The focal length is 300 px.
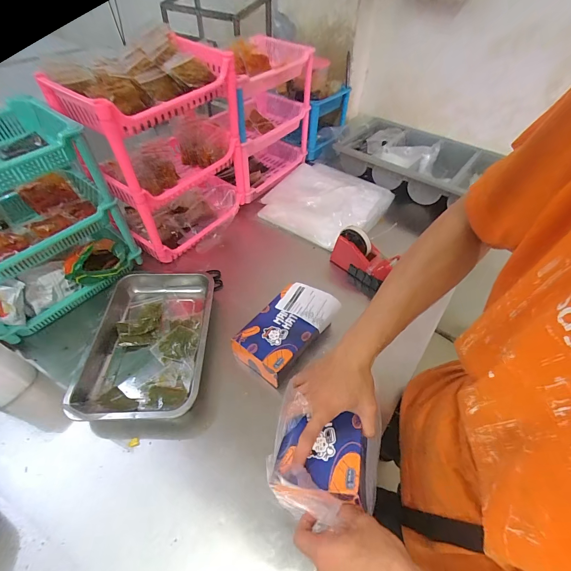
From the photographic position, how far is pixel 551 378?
222 millimetres

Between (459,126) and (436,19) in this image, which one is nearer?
(436,19)

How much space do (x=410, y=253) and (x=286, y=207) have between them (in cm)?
50.0

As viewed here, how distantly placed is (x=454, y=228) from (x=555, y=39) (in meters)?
0.706

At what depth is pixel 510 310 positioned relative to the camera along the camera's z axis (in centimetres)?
26.8

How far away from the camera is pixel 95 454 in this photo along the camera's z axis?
1.580 ft

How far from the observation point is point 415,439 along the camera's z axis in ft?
1.416

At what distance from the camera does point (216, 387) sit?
55.8 cm

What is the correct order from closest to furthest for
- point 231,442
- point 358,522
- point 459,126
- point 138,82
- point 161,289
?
1. point 358,522
2. point 231,442
3. point 138,82
4. point 161,289
5. point 459,126

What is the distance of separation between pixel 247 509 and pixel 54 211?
2.141 ft

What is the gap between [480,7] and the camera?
804mm

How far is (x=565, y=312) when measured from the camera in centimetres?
20.4

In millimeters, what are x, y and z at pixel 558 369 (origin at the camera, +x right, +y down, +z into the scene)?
(193, 59, 215)

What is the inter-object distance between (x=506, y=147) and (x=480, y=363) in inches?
34.78

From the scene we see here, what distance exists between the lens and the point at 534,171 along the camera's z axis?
0.265 meters

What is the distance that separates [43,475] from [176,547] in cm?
23.4

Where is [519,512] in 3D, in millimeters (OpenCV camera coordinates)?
(170, 165, 221)

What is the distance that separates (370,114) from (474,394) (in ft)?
3.519

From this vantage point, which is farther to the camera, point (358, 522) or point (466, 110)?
point (466, 110)

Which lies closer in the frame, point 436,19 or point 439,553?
point 439,553

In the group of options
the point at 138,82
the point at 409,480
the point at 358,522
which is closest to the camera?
the point at 358,522

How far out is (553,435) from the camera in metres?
0.218

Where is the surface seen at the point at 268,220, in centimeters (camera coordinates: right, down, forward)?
(-4.7, -17.7, 83.8)
